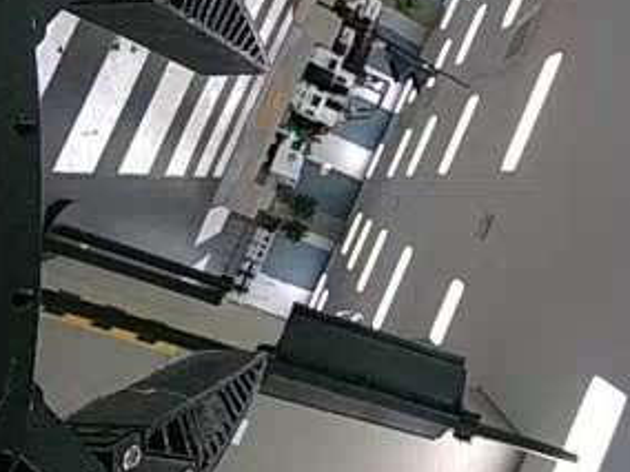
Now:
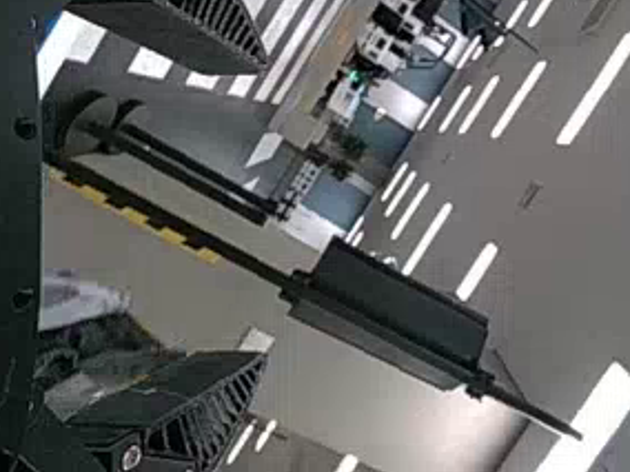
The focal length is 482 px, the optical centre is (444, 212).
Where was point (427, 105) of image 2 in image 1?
[371, 153]
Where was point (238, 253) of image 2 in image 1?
[196, 340]
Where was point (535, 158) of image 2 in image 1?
[484, 188]
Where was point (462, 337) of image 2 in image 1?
[441, 382]
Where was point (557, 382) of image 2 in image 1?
[545, 406]
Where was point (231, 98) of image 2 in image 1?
[170, 179]
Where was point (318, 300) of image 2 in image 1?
[287, 372]
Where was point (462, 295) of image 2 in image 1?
[435, 340]
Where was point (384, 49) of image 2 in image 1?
[320, 106]
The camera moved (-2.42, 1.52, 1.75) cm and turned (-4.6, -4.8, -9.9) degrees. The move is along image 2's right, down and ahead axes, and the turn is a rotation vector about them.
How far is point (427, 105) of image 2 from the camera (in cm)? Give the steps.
Match in image 1: (371, 153)
Lens distortion: small
Corrected for the turn = (371, 153) rotated by (4.6, 4.8, 9.9) degrees = (426, 106)
Shift in x = 426 - 427 = -1 px, too small to triangulate
Estimated depth ~ 1250.2 cm
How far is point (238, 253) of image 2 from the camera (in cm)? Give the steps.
Match in image 1: (196, 340)
Lens distortion: small
Corrected for the turn = (196, 340) rotated by (4.6, 4.8, 9.9) degrees = (234, 257)
Shift in x = 234 - 238 = -4 px, too small to triangulate
Estimated depth ~ 157.2 cm
